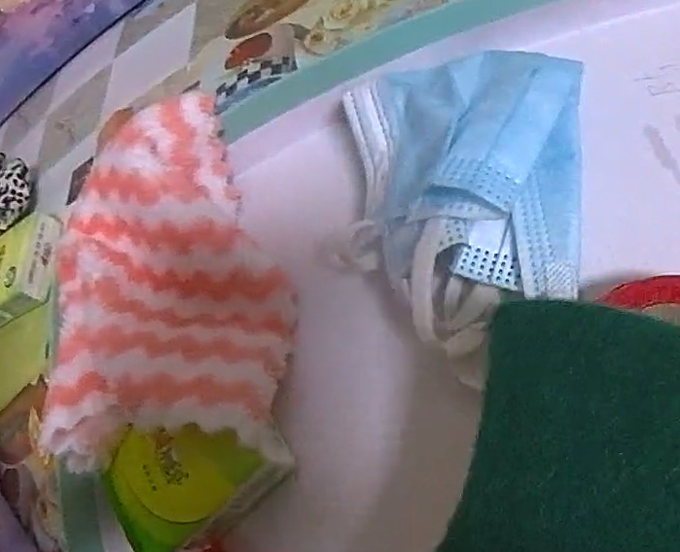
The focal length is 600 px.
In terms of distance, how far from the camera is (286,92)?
21.7cm

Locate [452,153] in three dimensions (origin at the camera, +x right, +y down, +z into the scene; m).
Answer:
(0.028, -0.033, 0.157)

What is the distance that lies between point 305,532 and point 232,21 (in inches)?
10.22

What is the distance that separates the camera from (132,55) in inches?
13.73

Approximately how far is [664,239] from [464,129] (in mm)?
66

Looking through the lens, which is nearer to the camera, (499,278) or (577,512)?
(577,512)

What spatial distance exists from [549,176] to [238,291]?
104mm

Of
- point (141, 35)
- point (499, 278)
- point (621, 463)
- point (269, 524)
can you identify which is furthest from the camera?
point (141, 35)

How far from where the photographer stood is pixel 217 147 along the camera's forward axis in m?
0.213

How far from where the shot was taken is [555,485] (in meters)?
0.105

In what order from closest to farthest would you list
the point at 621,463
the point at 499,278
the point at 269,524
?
the point at 621,463
the point at 499,278
the point at 269,524

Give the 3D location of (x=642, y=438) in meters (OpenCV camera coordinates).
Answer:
(0.056, 0.029, 0.097)

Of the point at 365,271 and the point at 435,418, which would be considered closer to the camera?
the point at 435,418

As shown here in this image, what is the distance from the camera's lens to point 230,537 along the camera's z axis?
7.35 inches

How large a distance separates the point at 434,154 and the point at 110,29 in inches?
13.28

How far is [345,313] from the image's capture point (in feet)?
0.640

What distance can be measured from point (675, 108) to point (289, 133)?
139 millimetres

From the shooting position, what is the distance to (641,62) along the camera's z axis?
18.2 centimetres

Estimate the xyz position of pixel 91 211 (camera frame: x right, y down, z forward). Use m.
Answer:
(-0.094, -0.028, 0.210)

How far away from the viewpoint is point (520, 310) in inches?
4.55

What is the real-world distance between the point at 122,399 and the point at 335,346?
0.070m

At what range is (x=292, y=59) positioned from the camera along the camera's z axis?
0.870 feet

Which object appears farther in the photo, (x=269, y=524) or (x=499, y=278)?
(x=269, y=524)
